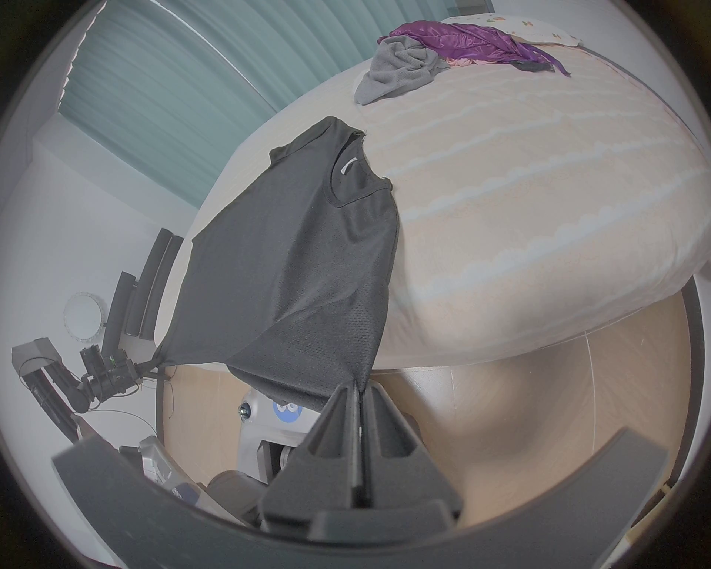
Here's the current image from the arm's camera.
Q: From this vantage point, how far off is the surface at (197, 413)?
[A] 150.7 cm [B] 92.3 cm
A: B
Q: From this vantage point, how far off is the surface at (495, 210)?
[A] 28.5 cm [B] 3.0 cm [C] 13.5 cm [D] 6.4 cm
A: C
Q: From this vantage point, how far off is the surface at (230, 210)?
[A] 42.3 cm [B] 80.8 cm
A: A
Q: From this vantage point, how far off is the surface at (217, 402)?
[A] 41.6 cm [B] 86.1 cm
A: B
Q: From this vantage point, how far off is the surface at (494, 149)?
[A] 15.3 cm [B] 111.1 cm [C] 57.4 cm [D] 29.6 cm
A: A
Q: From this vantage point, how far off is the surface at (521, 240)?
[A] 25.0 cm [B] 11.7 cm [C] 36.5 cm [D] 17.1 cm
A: B
